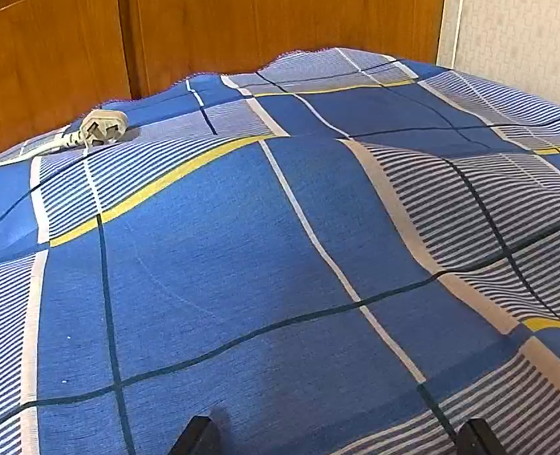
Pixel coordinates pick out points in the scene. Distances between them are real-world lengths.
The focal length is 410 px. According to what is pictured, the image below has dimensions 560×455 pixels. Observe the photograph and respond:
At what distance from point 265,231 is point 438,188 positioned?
82mm

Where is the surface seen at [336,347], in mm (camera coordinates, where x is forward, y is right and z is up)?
(135, 19, -41)

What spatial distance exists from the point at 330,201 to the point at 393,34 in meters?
0.397

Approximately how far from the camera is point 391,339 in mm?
135

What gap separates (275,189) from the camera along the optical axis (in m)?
0.196

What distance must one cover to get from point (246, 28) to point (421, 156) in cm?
30.7

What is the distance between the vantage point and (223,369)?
0.429ft

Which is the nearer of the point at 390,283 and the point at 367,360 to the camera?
the point at 367,360

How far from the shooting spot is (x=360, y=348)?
13.4 cm

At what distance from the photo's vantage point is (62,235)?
0.208 m

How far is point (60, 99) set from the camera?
1.207 ft

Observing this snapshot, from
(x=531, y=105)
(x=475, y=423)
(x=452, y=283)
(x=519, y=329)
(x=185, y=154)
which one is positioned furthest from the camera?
(x=531, y=105)

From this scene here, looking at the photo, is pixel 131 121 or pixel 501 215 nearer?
pixel 501 215

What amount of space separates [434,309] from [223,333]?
0.080m

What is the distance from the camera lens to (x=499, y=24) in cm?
40.8

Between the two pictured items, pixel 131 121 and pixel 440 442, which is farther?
pixel 131 121

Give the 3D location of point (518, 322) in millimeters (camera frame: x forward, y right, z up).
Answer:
(125, 85, -31)

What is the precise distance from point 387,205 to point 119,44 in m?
0.335

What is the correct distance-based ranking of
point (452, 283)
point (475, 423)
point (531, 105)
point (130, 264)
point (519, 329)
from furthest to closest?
point (531, 105), point (130, 264), point (452, 283), point (519, 329), point (475, 423)

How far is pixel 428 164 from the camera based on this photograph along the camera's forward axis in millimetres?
188

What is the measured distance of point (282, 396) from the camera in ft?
0.395

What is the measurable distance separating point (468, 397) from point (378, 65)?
0.382m

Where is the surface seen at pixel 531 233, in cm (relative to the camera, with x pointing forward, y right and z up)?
(16.3, 11.5, 0.2)
